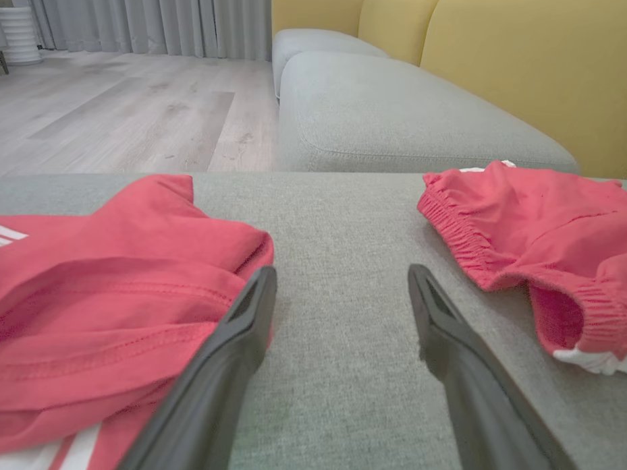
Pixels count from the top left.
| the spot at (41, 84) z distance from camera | 2.009 meters |
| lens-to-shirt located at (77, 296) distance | 0.137 meters |
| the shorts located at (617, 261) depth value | 0.149 meters |
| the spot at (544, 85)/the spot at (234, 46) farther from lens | the spot at (234, 46) |
